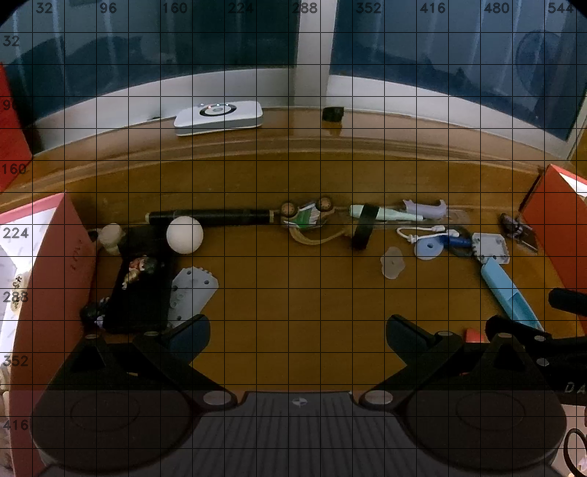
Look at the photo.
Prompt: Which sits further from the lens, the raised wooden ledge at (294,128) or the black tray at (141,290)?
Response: The raised wooden ledge

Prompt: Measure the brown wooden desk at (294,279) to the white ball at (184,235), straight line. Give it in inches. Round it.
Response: 5 inches

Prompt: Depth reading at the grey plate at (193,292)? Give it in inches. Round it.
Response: 10 inches

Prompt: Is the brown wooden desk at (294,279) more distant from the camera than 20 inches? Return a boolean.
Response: False

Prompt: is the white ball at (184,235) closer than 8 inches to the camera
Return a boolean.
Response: False

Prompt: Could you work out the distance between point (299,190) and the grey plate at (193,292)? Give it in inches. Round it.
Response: 6 inches

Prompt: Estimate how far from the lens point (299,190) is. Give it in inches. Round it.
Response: 12 inches

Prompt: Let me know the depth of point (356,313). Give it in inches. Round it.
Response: 10 inches

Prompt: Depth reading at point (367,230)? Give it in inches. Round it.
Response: 11 inches

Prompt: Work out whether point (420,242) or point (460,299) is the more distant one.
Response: Point (420,242)

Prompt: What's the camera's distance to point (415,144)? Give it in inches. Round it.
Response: 11 inches

